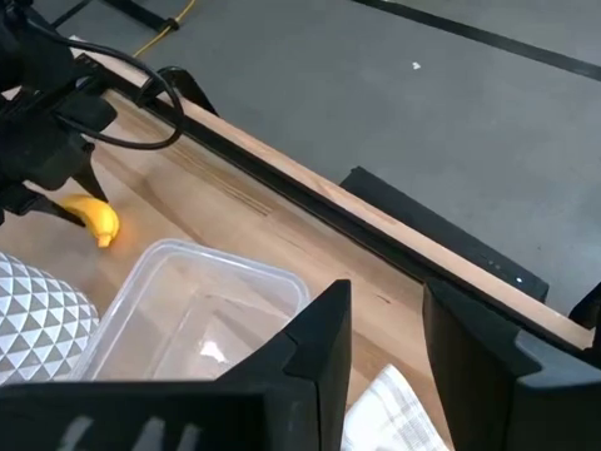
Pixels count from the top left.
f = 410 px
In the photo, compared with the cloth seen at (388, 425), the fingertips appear higher.
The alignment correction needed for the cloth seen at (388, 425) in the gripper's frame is 0.6 inches right and 7.6 inches down.
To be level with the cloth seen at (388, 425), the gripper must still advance 5.4 inches.
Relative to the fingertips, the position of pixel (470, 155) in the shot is higher.
